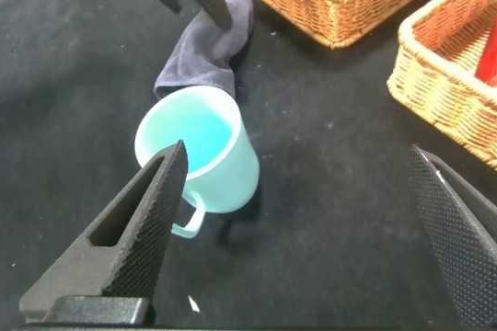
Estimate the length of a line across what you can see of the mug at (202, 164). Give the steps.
Real size ~ 10.9 cm
Opposite edges: (168, 94), (226, 212)
Size in pixels = sqrt((226 - 168)**2 + (212 - 94)**2) = 131 px
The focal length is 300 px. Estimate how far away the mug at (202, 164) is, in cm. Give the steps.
Depth = focal length * real size / size in pixels = 300 * 10.9 / 131 = 25.0 cm
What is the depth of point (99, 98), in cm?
38.5
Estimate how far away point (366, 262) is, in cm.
23.8
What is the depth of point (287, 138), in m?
0.306
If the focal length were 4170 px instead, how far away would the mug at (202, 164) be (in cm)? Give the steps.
Depth = focal length * real size / size in pixels = 4170 * 10.9 / 131 = 347.0 cm
